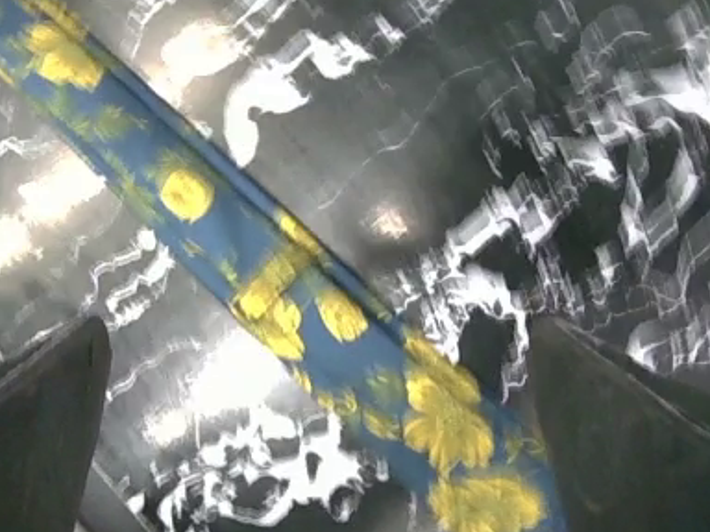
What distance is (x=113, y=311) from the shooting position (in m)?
0.363

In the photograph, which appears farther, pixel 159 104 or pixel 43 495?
pixel 159 104

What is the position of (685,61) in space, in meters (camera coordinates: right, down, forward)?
(0.148, -0.092, 0.327)

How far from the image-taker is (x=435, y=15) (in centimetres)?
33.6

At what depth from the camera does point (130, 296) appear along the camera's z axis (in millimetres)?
362

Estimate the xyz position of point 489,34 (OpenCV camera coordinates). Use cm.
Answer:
(6.2, -10.8, 33.5)

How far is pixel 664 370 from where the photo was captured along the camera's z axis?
0.338m

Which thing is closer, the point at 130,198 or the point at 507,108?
the point at 507,108

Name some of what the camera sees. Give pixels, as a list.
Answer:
- tie (281, 287)

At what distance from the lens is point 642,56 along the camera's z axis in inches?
12.94

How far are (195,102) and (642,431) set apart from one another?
0.297 metres

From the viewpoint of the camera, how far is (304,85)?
34.5cm

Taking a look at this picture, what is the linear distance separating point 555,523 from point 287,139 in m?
0.221

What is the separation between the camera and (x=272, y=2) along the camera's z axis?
13.52 inches

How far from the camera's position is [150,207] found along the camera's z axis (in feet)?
1.171

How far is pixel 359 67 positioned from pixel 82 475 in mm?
254

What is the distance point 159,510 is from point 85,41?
0.241 m

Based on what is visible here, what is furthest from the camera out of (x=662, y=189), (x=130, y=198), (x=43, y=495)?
(x=130, y=198)
